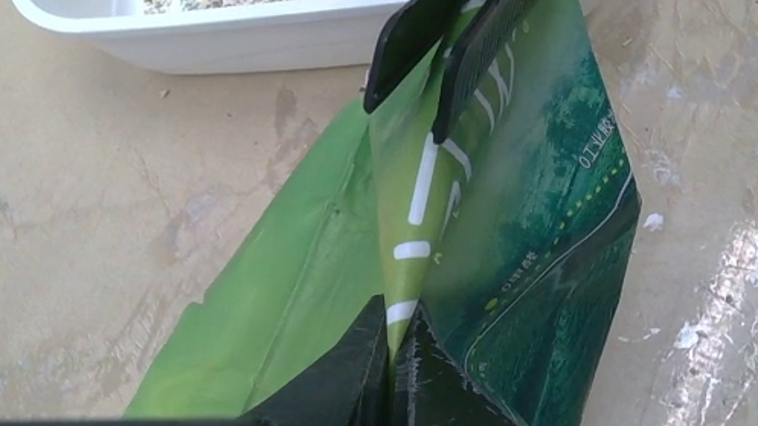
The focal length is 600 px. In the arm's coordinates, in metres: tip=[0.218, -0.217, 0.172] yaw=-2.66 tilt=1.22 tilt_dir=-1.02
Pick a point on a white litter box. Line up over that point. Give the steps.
White litter box: pixel (240, 40)
Going straight down, the gripper lands at: (470, 379)
Offset right in the picture ≈ -0.110 m
Offset up in the picture ≈ 0.169 m
Picture right, in the arm's axes = (cos(yaw), sin(yaw)) = (cos(-2.66), sin(-2.66)) = (-0.886, -0.463)
Picture up, in the arm's axes = (-sin(yaw), cos(yaw)) = (0.463, -0.886)
Move = offset right * picture right + offset up * picture up = -0.110 * (-0.886, -0.463) + 0.169 * (0.463, -0.886) = (0.176, -0.099) m
Target = tip + move = (0.218, -0.217) + (0.176, -0.099) = (0.394, -0.316) m
Distance to move = sqrt(0.176^2 + (-0.099)^2) = 0.202 m
Lined up before the move (within 0.02 m)? 0.202 >= 0.02, so no
